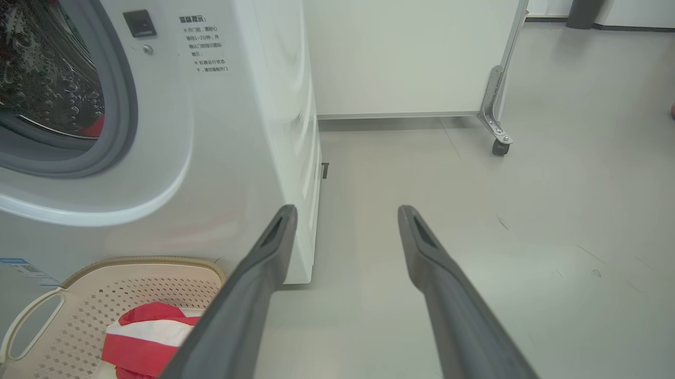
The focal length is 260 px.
The actual distance between the surface at 330,110 and the surface at 603,325 is close to 916 millimetres.
The surface at 259,225 and the surface at 466,265 are 453 millimetres apart.
Comparing how far the surface at 259,225 and the surface at 466,265 are from the camera, the nearer is the surface at 259,225.
The surface at 348,231 lies at roughly 662 millimetres from the camera.
Measured point to point, the surface at 567,119 and the surface at 348,231 are 1060 millimetres apart.
In camera coordinates, the surface at 567,119 has a depth of 1012 millimetres.
The range from the camera to the surface at 603,325 is 447 millimetres.
By my estimate, the surface at 345,121 is 1137 millimetres from the camera.
